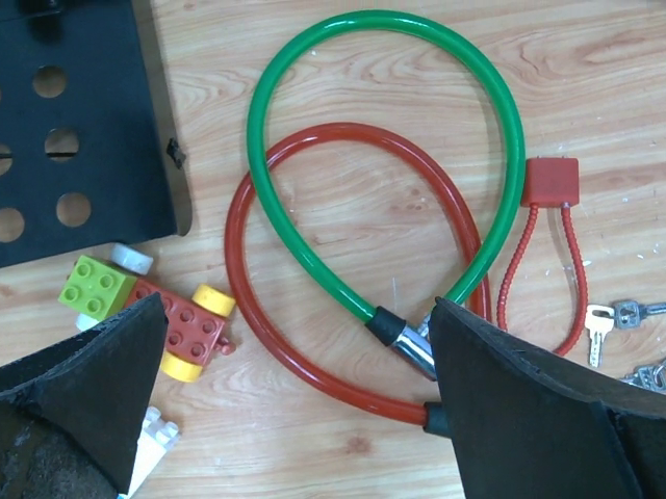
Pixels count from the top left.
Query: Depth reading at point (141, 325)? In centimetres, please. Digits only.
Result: 12.1
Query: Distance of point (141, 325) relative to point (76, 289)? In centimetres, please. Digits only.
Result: 16.8
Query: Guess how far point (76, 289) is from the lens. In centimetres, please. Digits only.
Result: 25.6
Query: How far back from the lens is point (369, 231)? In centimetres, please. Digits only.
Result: 31.6
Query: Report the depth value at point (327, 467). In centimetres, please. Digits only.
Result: 29.6
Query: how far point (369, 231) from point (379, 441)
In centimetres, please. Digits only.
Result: 14.1
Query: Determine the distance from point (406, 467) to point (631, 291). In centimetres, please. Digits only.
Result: 19.3
